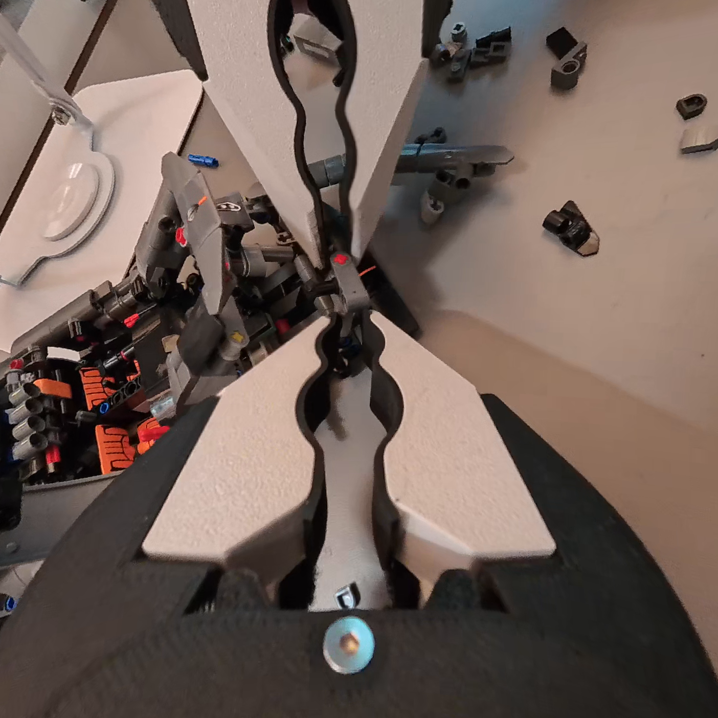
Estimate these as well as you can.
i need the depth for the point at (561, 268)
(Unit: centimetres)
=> 16.0cm
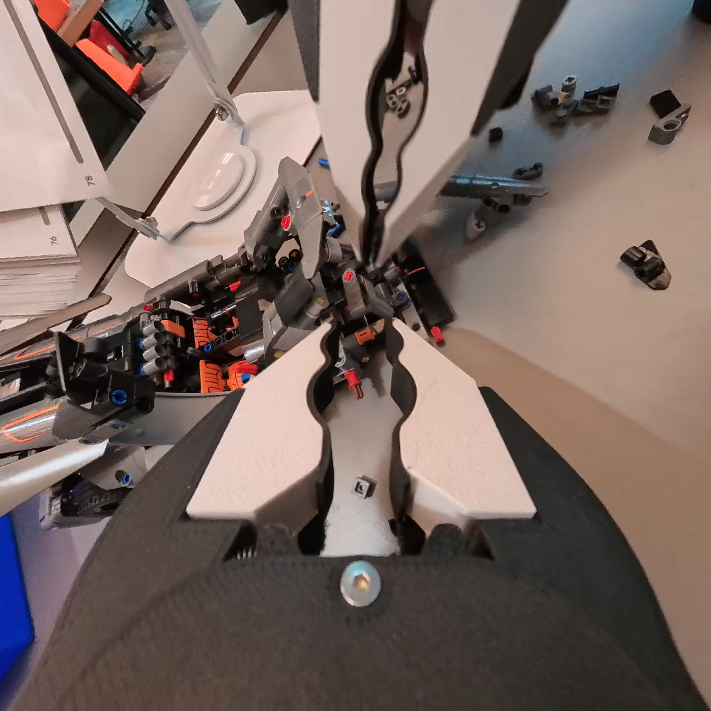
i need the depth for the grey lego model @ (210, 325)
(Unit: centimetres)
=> 19.8cm
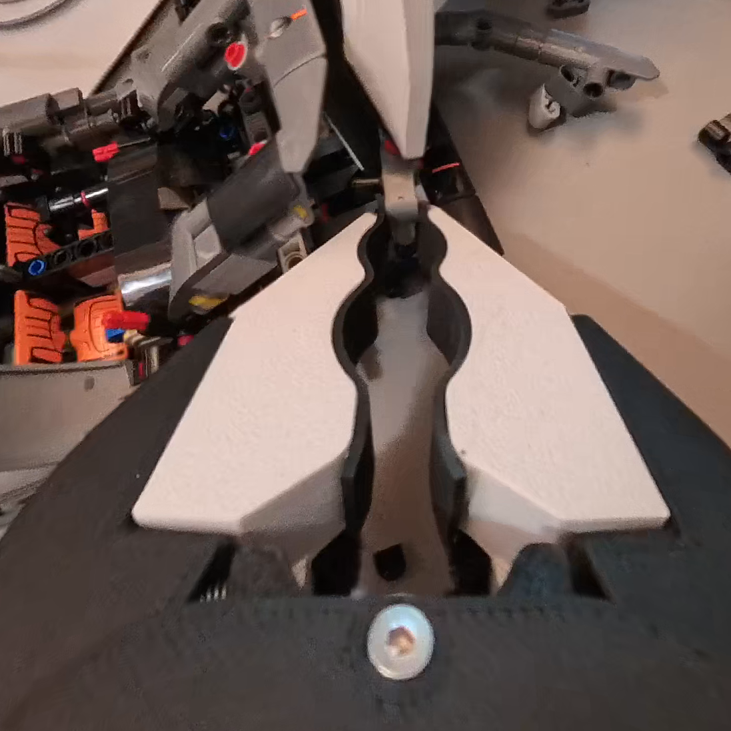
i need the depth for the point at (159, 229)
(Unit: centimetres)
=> 14.2cm
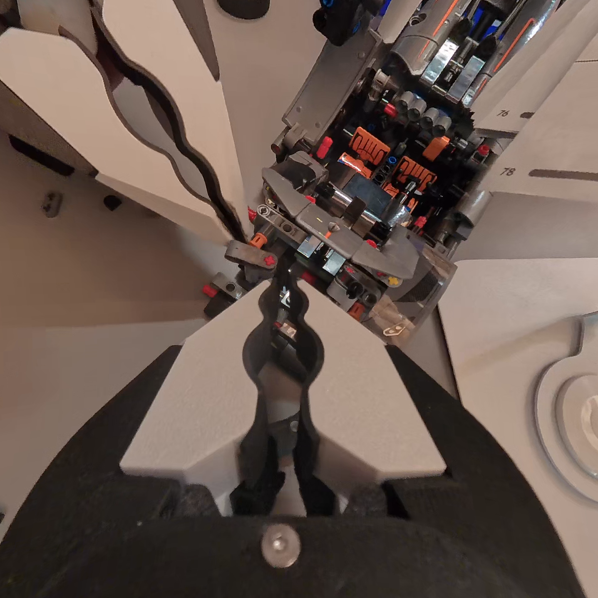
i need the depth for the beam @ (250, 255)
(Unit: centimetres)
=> 15.1cm
